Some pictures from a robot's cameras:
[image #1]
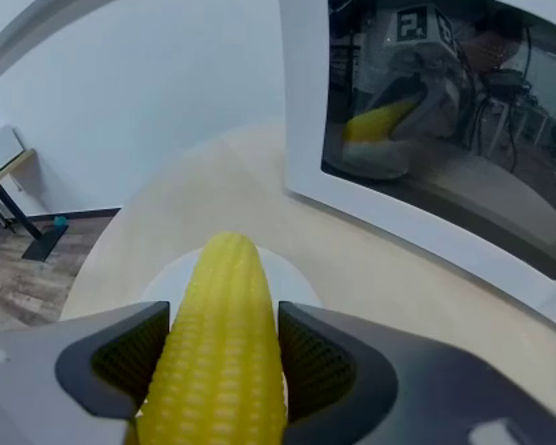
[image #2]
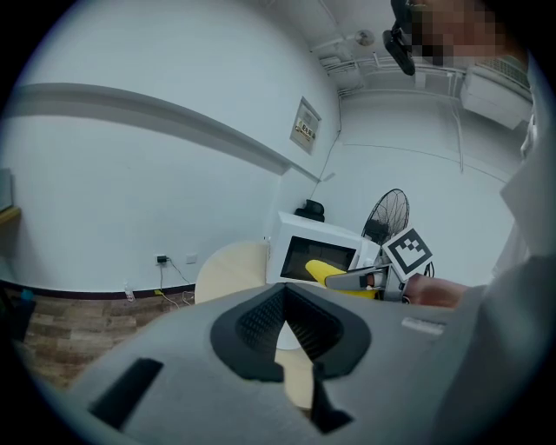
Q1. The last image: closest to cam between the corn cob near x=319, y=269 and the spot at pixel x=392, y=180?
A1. the corn cob near x=319, y=269

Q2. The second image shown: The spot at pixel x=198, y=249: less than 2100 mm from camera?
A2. yep

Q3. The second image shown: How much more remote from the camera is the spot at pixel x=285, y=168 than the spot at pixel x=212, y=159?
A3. 534 mm

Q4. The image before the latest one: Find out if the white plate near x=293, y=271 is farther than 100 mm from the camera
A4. yep

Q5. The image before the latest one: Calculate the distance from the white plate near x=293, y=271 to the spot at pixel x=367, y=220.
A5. 97 mm

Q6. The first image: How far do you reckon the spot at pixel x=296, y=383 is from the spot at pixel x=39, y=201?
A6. 2298 mm

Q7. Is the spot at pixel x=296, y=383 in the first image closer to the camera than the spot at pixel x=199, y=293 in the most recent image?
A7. yep

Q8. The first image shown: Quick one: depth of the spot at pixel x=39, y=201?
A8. 996 mm

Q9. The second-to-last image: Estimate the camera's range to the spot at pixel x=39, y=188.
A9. 917 mm

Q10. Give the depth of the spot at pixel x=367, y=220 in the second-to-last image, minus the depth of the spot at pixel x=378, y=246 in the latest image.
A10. -259 mm

